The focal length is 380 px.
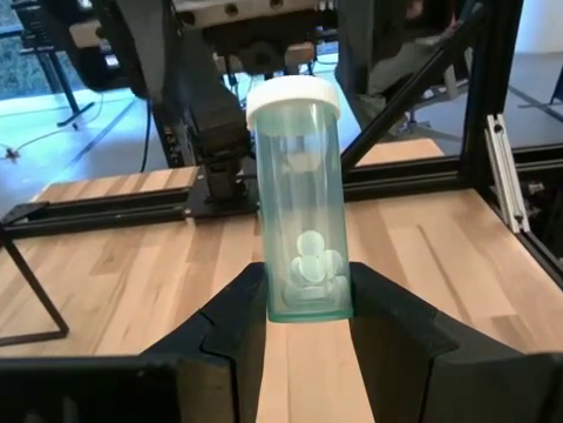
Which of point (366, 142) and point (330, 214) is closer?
point (330, 214)

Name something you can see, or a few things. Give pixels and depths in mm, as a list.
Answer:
- table [127,270]: 493 mm
- bottle [302,212]: 102 mm

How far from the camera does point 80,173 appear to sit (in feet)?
8.754

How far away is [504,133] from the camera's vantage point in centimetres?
49.2

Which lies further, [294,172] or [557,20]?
[557,20]

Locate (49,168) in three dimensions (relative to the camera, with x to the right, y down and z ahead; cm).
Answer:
(-176.8, -32.6, 283.2)

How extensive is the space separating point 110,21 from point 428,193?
493 millimetres

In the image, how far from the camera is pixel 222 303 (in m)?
0.078

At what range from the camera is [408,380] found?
0.067 metres

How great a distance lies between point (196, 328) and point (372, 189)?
51.4 cm

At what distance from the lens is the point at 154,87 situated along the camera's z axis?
123mm

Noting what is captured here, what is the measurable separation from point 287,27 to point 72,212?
0.560 m

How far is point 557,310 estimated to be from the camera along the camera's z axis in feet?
1.188

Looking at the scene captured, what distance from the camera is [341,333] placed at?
371 mm

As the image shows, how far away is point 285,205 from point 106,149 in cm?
327.8

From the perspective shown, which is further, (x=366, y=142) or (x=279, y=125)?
(x=366, y=142)

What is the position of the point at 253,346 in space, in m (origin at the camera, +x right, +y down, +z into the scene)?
(-0.006, 0.027, 0.077)

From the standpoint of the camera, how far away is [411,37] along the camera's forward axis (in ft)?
0.615
